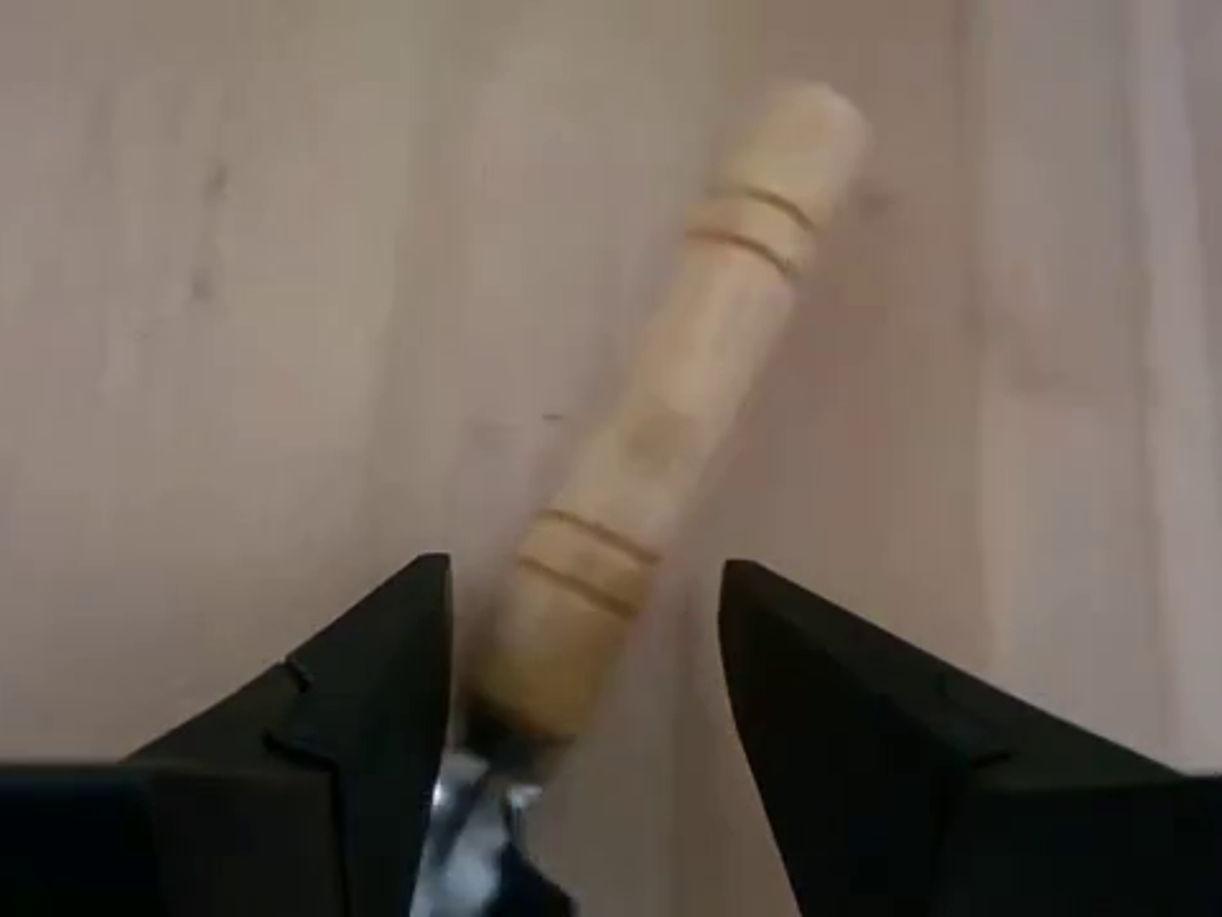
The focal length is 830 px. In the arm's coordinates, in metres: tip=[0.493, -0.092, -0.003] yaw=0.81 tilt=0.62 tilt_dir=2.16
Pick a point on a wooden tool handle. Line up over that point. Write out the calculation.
Wooden tool handle: pixel (599, 538)
Going straight down, the gripper lands at: (596, 597)
Error right in the picture ≈ -0.001 m
Error up in the picture ≈ 0.007 m
Picture right, in the arm's axes = (cos(yaw), sin(yaw)) = (cos(0.81), sin(0.81)) = (0.689, 0.724)
Picture up, in the arm's axes = (-sin(yaw), cos(yaw)) = (-0.724, 0.689)
Move = error right * picture right + error up * picture up = -0.001 * (0.689, 0.724) + 0.007 * (-0.724, 0.689) = (-0.006, 0.004) m
New position = tip + move = (0.493, -0.092) + (-0.006, 0.004) = (0.487, -0.088) m
Length of the move = sqrt((-0.006)^2 + 0.004^2) = 0.007 m
Lined up before the move (within 0.02 m)? 0.007 < 0.02, so yes
